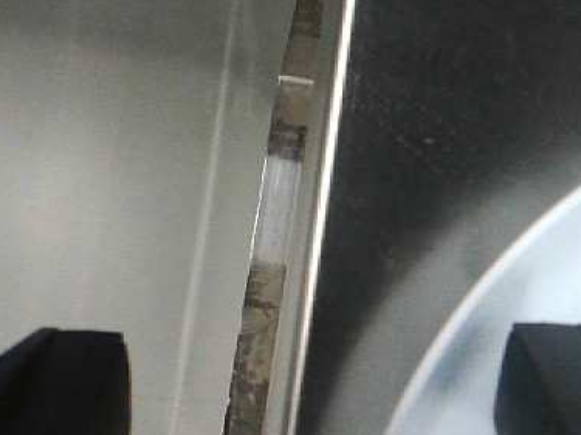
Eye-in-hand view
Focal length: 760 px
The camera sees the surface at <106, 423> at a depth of 10.7 centimeters.
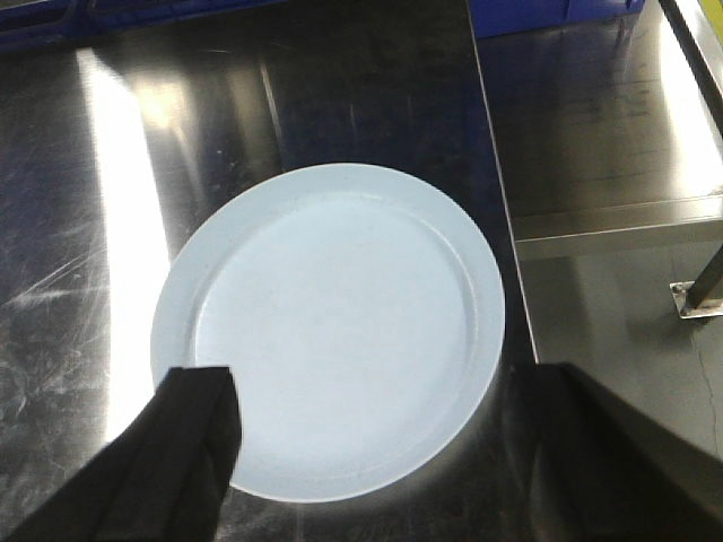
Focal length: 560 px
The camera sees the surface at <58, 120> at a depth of 42.8 centimeters.
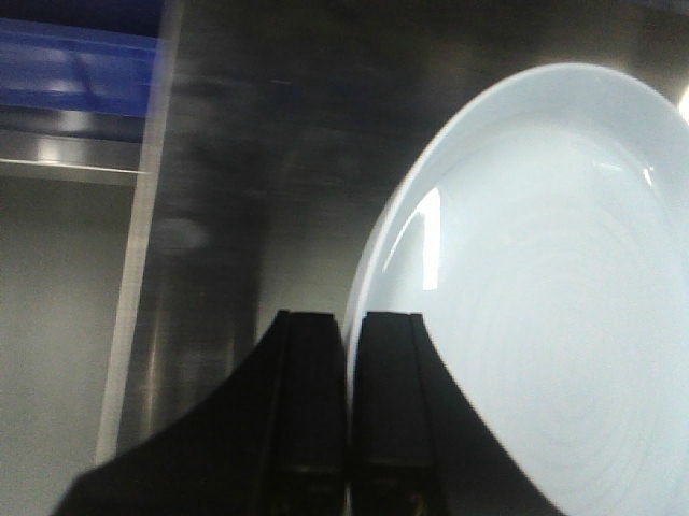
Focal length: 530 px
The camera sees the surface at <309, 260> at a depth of 25.8 centimeters.
